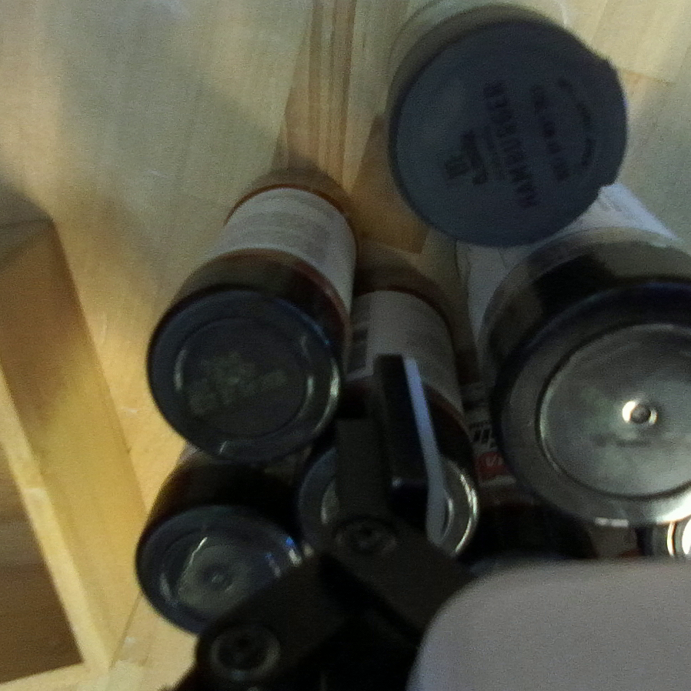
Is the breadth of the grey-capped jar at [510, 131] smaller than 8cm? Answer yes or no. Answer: Yes
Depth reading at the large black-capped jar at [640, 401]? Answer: Close to 14.8cm.
